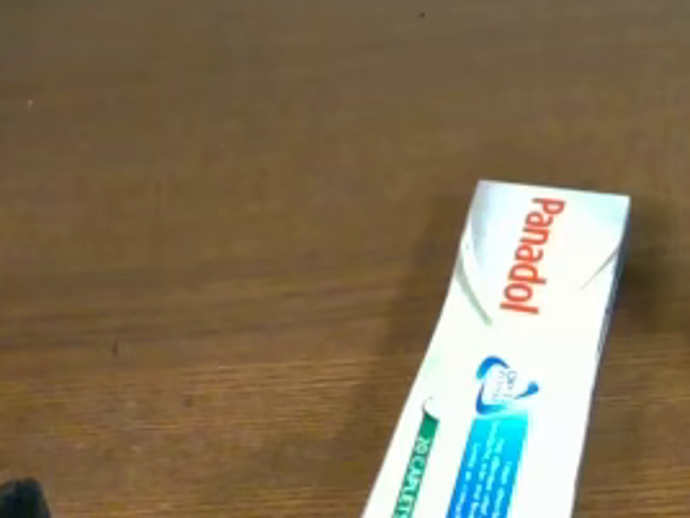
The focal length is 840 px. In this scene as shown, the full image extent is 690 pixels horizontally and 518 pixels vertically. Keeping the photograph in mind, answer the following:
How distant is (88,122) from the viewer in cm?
39.3

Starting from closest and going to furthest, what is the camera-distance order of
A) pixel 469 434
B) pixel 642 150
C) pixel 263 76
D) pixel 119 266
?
pixel 469 434 → pixel 642 150 → pixel 119 266 → pixel 263 76

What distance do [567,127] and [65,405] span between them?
0.206m

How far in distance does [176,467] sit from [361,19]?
233mm

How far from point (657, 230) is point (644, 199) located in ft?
0.052

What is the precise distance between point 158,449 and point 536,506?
12.4 centimetres

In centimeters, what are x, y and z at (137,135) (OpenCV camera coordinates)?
(-8.8, -5.4, 37.8)

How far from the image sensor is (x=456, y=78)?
1.171 ft

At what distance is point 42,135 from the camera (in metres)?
0.392

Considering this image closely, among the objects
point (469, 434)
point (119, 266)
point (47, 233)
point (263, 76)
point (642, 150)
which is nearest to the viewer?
point (469, 434)

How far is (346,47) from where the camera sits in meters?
0.388

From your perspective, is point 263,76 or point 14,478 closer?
point 14,478

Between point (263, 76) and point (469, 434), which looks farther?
point (263, 76)

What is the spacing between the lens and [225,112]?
376 millimetres

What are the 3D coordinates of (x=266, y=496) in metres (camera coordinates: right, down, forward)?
(-0.022, 0.068, 0.250)

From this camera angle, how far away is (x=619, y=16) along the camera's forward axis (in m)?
0.362

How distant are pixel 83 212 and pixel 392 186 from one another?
0.125 meters

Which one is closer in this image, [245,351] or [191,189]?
[245,351]

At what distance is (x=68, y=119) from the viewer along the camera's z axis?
0.396 m

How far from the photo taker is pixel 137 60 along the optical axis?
1.369ft

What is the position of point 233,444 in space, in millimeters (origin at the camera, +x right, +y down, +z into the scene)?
(-33, 56, 264)

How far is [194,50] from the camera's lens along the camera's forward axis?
0.414m

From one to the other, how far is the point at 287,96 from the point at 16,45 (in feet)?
0.543
